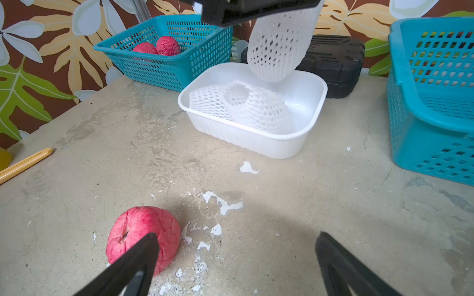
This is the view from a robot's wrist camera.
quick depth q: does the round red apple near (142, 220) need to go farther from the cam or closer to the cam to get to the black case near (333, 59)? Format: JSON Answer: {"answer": "farther"}
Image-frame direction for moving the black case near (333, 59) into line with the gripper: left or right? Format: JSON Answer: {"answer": "left"}
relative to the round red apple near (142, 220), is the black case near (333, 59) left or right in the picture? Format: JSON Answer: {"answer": "right"}
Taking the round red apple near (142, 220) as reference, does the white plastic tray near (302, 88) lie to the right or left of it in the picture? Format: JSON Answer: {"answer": "right"}
